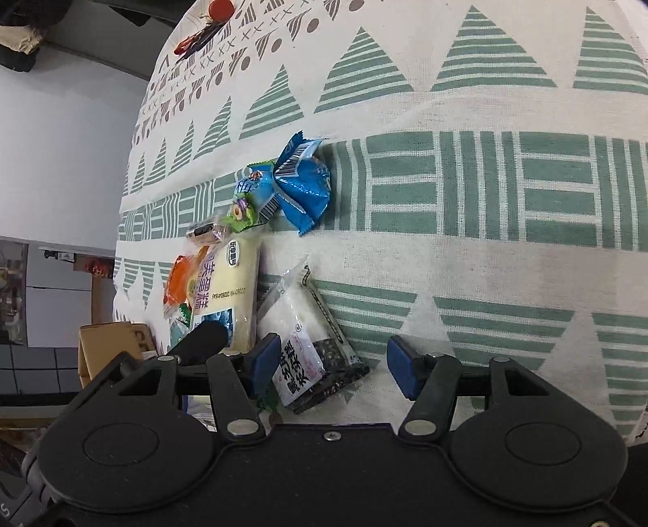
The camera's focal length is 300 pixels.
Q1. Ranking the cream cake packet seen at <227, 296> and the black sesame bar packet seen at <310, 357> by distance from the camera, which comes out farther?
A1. The cream cake packet.

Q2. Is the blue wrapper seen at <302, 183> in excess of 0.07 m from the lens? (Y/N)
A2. Y.

